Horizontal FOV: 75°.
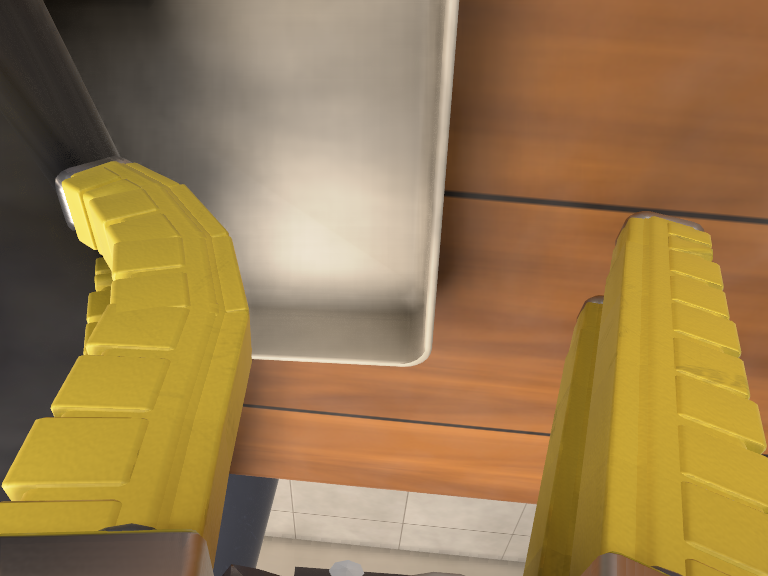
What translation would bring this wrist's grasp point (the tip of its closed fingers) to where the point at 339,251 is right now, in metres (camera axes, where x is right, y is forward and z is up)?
(-0.019, 0.048, 0.002)

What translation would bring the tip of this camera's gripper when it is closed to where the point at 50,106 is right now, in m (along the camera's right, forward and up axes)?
(-0.073, -0.038, 0.027)

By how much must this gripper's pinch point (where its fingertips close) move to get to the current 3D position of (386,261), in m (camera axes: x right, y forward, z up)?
(-0.001, 0.049, -0.002)

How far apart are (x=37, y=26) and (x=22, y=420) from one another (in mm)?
121

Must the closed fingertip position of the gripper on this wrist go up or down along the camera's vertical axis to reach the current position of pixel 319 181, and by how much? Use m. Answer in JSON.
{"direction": "up", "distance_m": 0.025}

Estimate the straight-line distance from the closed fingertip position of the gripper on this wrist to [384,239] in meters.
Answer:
0.04

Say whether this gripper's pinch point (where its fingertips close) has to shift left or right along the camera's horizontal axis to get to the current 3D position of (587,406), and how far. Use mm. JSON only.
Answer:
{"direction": "right", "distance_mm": 47}

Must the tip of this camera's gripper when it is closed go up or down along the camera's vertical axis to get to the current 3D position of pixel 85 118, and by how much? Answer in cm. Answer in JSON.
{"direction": "up", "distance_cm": 2.8}

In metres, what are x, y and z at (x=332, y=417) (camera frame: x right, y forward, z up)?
(-0.027, 0.261, -0.067)

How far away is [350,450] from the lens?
0.28m

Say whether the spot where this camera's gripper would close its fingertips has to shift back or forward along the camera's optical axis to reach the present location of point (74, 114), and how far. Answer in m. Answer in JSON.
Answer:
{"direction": "back", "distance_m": 0.031}

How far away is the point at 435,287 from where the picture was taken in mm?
162

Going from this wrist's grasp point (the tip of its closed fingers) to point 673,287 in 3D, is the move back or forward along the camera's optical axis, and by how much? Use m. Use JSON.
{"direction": "back", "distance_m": 0.040}

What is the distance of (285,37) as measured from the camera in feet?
0.49

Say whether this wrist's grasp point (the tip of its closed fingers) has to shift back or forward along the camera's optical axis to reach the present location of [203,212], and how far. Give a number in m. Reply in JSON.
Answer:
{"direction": "back", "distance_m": 0.037}

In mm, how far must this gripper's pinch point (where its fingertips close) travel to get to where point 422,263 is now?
48

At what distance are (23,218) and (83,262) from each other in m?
0.02

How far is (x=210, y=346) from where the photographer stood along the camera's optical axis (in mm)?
80

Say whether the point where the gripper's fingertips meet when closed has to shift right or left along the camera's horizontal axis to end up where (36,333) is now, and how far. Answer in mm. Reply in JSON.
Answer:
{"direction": "left", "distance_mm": 101}
